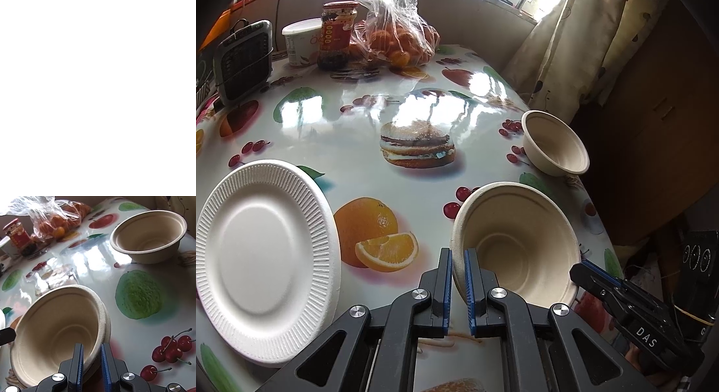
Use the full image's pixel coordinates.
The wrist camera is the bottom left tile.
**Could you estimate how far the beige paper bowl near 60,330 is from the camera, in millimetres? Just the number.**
198

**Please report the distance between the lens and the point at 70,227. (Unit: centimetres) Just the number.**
44.9

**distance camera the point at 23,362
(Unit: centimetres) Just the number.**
15.0

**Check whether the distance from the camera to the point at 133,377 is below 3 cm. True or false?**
false

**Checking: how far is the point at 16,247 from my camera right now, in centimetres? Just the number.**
48.4

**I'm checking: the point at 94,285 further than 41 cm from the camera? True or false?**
false

